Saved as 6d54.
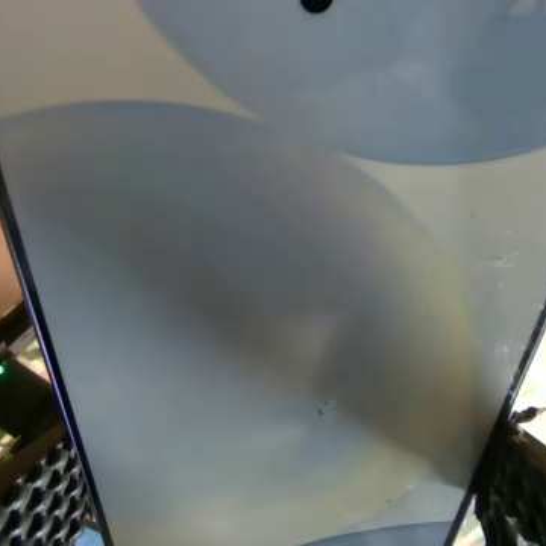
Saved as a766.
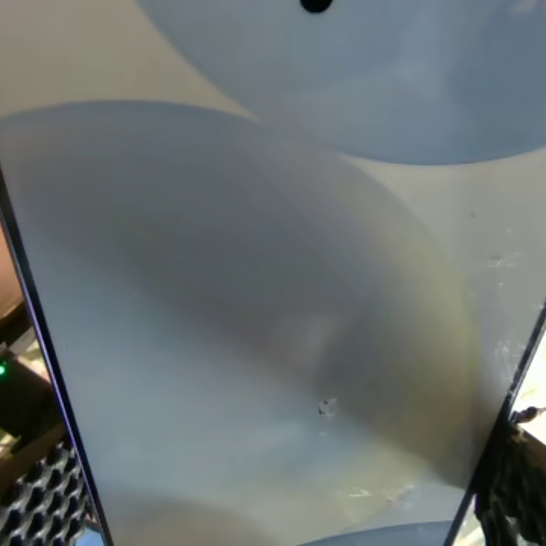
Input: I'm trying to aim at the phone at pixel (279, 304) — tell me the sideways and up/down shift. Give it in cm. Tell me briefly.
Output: 0.3 cm right and 3.7 cm up.
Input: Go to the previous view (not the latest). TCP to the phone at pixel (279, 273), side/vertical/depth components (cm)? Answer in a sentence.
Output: It needs 0.3 cm right, 4.2 cm up and 0.9 cm back.
